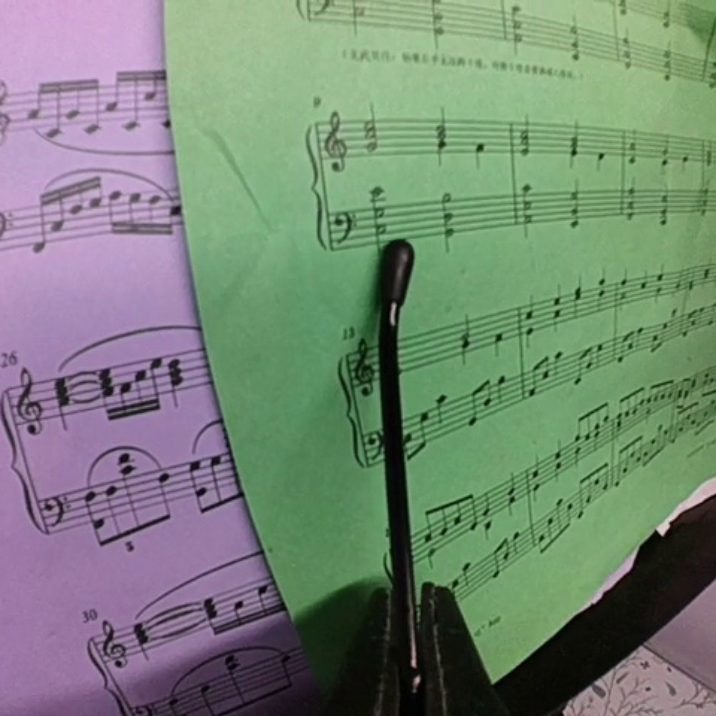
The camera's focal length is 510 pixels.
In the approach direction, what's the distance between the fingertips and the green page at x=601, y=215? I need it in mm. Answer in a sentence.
The green page at x=601, y=215 lies ahead of the gripper tips, along the gripper axis, by 68 mm.
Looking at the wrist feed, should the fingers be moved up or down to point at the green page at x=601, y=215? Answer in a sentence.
Aiming the end effector at the green page at x=601, y=215 requires, in the camera image, a move up.
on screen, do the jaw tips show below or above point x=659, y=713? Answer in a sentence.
The jaw tips appear above point x=659, y=713 in the photo.
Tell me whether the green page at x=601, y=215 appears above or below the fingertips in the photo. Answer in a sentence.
In the photo, the green page at x=601, y=215 is above the fingertips.
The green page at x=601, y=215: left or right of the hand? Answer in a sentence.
Relative to the gripper, the green page at x=601, y=215 is on the right.
